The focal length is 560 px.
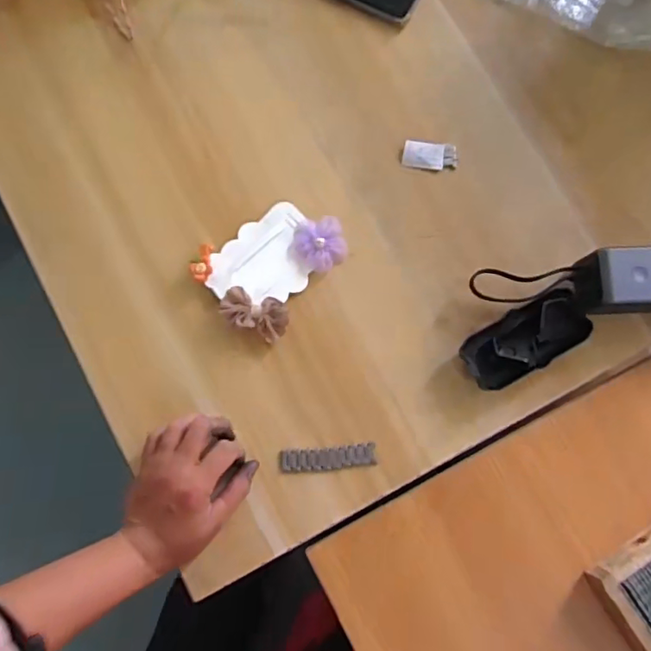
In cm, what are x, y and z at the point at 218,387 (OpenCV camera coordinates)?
(-9.4, 5.4, 48.7)

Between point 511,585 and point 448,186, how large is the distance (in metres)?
0.353

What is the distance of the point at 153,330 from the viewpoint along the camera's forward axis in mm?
493

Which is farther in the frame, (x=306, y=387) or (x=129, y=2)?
(x=129, y=2)

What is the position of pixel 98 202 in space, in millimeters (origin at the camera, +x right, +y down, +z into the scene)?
(-207, -112, 506)

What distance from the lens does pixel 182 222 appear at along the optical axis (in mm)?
509

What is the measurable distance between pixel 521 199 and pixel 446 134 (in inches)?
3.65

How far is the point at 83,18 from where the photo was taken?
1.759 ft

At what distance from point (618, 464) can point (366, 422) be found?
0.223 m

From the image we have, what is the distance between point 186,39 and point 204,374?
320mm

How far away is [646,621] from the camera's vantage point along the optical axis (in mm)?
448

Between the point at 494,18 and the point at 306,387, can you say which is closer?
the point at 306,387

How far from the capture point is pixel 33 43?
535mm

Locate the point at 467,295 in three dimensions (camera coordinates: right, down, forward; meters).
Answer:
(0.129, -0.027, 0.507)

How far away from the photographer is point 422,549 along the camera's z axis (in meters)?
0.468

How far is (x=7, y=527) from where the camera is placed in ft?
4.136

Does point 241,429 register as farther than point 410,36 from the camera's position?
No

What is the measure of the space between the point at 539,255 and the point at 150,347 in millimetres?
357

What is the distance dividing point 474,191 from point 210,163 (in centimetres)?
24.8

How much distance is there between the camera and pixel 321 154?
0.518 m

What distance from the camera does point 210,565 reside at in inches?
18.30
